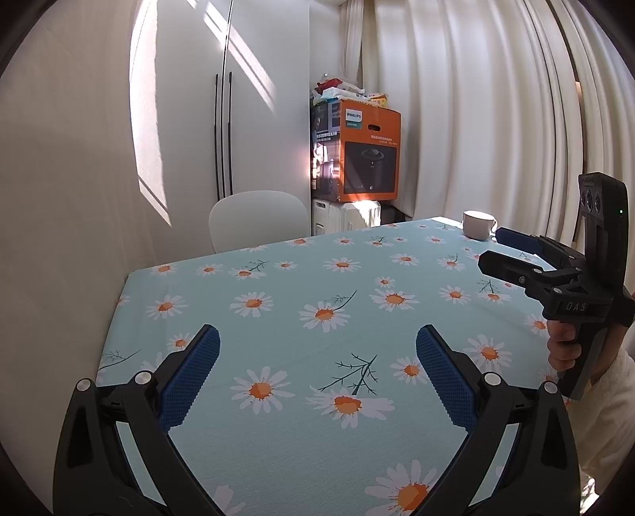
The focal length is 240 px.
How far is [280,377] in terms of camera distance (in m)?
0.20

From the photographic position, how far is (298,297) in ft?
1.11

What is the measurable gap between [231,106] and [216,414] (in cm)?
124.4

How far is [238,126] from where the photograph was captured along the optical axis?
103.7 cm

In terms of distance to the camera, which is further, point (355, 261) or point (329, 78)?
point (329, 78)

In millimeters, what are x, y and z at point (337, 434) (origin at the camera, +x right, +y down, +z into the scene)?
(16, 132, 150)

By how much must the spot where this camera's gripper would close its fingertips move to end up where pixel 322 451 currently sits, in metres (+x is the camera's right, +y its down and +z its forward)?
(0.004, 0.104, 0.005)

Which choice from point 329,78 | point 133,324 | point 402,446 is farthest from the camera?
point 329,78

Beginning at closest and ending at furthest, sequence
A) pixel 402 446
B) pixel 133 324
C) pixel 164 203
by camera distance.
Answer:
pixel 402 446 → pixel 133 324 → pixel 164 203

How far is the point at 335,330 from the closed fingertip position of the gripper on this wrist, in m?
0.15

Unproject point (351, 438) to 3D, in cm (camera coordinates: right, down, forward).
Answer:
(2.5, 13.4, 14.6)

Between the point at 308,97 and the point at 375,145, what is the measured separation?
1.554 feet

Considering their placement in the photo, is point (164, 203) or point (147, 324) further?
point (164, 203)

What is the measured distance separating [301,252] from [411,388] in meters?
0.36

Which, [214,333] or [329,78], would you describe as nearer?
[214,333]

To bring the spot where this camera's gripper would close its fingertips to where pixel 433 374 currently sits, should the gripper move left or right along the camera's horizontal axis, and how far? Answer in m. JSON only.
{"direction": "right", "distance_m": 0.049}

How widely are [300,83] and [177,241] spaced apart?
3.527 feet

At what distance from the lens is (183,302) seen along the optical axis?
314mm

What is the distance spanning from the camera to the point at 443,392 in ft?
0.25

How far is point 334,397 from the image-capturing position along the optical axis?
0.607ft

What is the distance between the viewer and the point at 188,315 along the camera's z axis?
11.28 inches

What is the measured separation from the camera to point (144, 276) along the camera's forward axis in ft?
1.27

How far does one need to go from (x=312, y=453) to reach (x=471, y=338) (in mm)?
219

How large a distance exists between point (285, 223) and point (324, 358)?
2.469 ft

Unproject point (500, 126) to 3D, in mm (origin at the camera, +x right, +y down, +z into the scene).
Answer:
(818, -588, 738)

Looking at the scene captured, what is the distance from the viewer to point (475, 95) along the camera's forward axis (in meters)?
0.78

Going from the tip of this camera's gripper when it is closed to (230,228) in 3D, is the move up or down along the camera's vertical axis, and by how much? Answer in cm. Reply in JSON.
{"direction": "up", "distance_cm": 14.3}
